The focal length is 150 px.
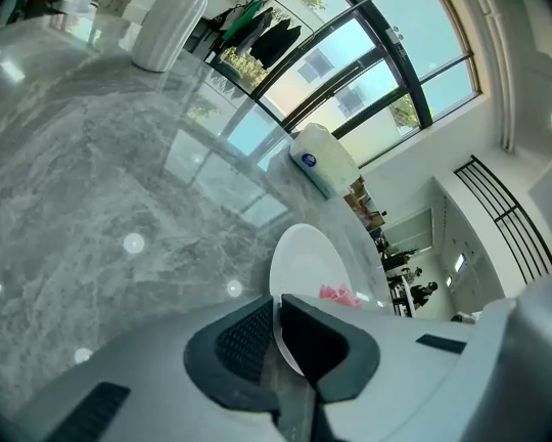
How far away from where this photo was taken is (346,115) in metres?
2.356

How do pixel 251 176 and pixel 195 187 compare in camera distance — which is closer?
pixel 195 187

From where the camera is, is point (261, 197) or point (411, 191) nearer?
point (261, 197)

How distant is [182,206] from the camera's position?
9.2 cm

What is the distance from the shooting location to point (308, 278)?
0.144 m

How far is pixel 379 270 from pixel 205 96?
0.644 meters

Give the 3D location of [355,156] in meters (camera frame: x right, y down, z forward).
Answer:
(1.664, -1.366, 2.890)

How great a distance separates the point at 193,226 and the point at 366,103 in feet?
11.074

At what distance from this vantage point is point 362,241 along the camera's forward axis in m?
0.423

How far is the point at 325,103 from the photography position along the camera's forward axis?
225.9 cm

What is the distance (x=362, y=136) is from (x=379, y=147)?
487 mm

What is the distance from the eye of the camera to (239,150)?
167mm

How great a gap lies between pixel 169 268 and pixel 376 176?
3693mm

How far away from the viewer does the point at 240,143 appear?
0.175 metres

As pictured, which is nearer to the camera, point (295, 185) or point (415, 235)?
point (295, 185)

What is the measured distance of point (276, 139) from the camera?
27.0cm

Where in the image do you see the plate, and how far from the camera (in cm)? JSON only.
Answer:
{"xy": [304, 268], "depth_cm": 14.5}

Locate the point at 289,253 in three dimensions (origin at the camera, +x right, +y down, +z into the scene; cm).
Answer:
(1.3, 3.0, 14.0)
